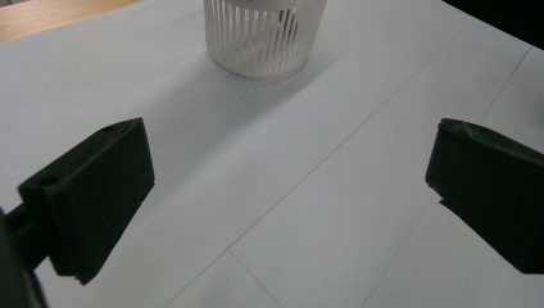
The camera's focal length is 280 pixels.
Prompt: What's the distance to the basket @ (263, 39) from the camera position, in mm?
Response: 259 millimetres.

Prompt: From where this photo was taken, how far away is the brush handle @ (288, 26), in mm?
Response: 252 millimetres.

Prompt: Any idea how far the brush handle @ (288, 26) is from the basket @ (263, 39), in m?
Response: 0.025 metres.

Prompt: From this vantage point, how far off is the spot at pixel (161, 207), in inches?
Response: 8.1 inches.

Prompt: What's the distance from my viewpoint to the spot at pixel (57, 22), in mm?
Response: 328 millimetres.

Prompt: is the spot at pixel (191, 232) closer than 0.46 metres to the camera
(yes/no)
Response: Yes.

